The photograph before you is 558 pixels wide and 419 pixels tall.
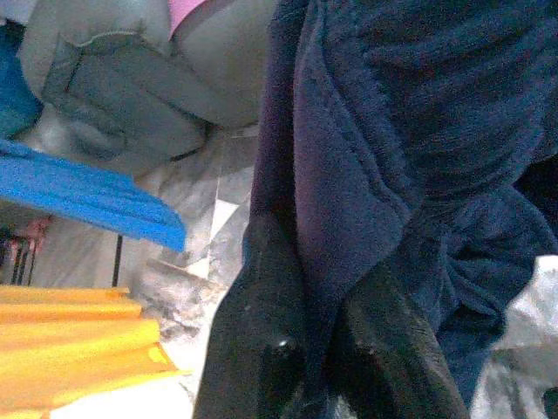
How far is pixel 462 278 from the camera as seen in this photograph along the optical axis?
150 millimetres

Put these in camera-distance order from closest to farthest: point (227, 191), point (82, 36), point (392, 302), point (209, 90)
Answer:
point (392, 302) → point (82, 36) → point (209, 90) → point (227, 191)

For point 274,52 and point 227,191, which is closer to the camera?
point 274,52

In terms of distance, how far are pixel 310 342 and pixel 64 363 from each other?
831 mm

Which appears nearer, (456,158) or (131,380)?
(456,158)

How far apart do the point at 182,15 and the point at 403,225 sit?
2.445ft

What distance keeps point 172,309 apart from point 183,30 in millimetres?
796

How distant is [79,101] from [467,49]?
1008 millimetres

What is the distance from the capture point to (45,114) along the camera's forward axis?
0.918m

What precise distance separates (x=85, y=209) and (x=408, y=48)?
814 mm

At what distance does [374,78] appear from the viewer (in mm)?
64

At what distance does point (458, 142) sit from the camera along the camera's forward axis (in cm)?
6.9

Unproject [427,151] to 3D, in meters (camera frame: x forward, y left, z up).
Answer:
(0.070, -0.029, 0.012)

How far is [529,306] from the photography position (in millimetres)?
647

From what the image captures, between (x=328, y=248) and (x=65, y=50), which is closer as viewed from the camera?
(x=328, y=248)

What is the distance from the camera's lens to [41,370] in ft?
2.220

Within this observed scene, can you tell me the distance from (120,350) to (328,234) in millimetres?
913

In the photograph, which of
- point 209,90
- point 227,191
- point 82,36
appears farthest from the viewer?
point 227,191

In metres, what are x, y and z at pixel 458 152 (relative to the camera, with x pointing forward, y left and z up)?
(0.070, -0.035, 0.011)

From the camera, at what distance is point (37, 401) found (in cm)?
59.6

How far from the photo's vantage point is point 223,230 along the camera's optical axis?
1.068 meters

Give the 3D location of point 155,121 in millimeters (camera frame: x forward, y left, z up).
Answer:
(989, 352, 247)

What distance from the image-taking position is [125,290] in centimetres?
104.3
